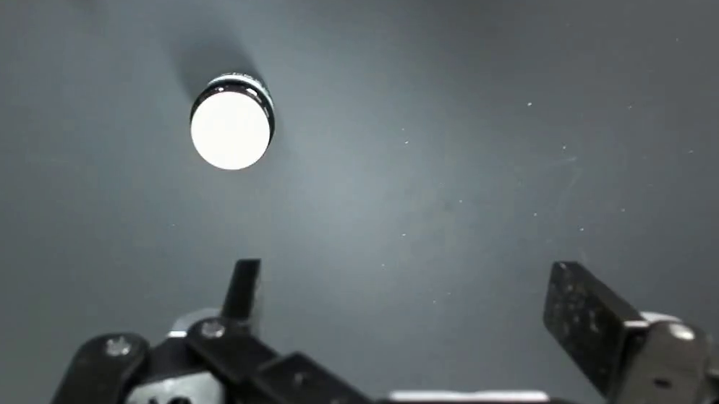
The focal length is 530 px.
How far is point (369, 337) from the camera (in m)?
0.581
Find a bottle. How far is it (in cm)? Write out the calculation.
Location: (231, 131)
Edges: (189, 121), (274, 121)
Size in pixels = 274 − 189 = 85 px
True size ≈ 5.9 cm
Distance from the camera = focal length × true size / size in pixels = 530 × 5.9 / 85 = 36.8 cm
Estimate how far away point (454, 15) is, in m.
0.469
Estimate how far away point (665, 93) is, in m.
0.508
